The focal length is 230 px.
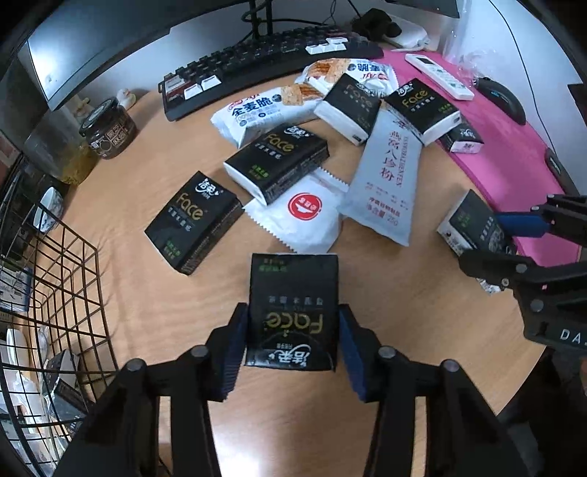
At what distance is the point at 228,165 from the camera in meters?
0.144

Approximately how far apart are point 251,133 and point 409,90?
0.489 feet

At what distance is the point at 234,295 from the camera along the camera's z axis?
13.4 centimetres

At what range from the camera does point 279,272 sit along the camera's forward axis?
11.5 centimetres

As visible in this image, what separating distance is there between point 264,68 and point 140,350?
302 millimetres

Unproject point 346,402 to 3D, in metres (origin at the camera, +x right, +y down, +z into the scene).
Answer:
(0.032, 0.089, 0.107)

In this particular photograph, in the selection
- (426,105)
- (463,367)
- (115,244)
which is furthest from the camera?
(115,244)

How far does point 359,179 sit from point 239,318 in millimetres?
109

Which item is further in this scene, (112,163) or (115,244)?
(112,163)

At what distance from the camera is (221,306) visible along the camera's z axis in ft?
0.434

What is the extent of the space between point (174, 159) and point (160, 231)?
9.2 centimetres

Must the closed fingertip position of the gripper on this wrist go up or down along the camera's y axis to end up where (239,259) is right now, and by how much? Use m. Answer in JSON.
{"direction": "up", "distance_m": 0.028}

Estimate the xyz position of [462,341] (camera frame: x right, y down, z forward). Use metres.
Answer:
(0.114, 0.061, 0.109)

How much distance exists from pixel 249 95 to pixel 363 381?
0.269m

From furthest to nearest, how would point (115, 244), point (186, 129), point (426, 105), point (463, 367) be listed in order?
point (186, 129) → point (115, 244) → point (426, 105) → point (463, 367)

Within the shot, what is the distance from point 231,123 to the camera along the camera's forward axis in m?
0.154

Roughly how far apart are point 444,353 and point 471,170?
15.9cm

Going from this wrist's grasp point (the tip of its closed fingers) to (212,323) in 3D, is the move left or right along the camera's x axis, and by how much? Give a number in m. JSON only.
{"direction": "left", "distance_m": 0.048}

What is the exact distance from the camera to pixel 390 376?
0.062 meters

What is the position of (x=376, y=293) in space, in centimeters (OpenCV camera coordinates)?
(5.1, 2.6, 12.7)

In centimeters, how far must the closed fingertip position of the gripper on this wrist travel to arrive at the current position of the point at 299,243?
4.0

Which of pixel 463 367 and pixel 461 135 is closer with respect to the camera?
pixel 463 367

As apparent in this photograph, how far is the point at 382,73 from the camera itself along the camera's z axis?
0.525ft

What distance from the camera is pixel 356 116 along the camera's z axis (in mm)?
145

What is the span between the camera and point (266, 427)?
10.5cm

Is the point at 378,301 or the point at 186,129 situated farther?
the point at 186,129

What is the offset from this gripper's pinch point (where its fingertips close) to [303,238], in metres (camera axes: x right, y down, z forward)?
(0.007, -0.041, 0.008)
